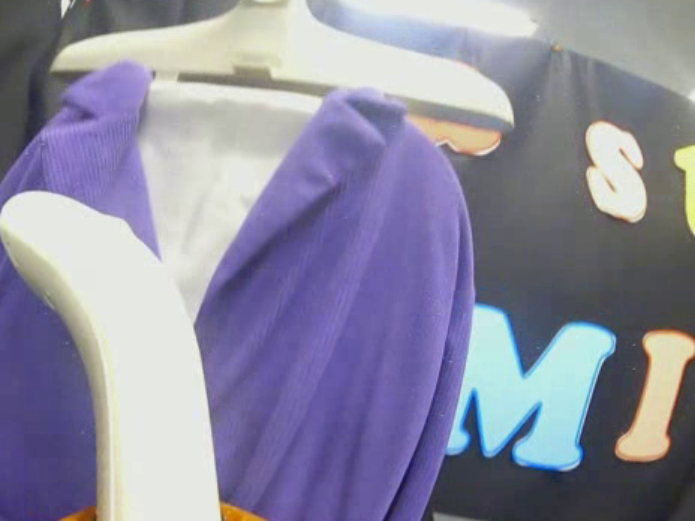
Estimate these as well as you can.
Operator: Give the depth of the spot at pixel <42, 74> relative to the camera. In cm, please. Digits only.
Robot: 86.1
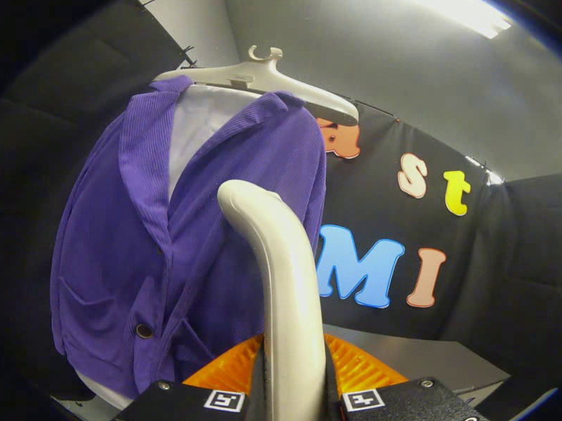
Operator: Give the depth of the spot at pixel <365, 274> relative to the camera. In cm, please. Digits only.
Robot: 80.7
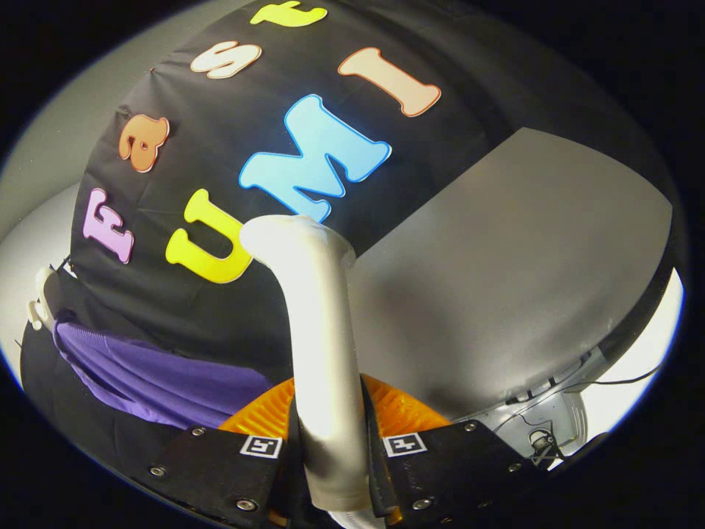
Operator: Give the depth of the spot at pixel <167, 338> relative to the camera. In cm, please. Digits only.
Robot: 79.8
